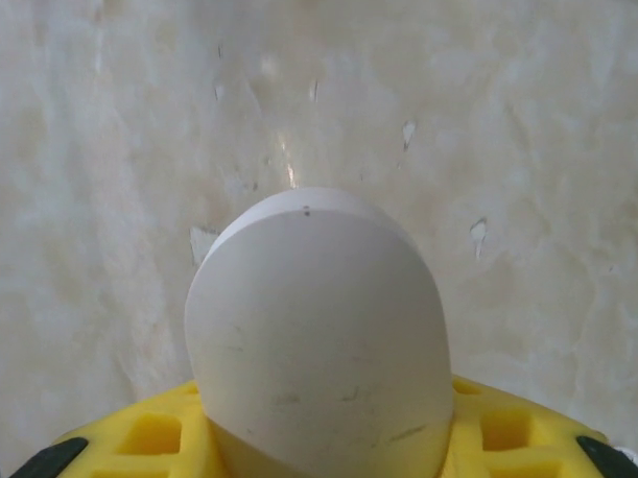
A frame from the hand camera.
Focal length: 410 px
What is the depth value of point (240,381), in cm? roughly 6.1cm
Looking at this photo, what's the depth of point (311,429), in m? roughly 0.062m
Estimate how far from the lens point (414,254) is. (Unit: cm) roughly 6.0cm
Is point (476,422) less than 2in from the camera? no
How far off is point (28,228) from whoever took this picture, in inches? roughly 6.6in
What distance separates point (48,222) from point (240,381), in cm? roughly 14.7cm
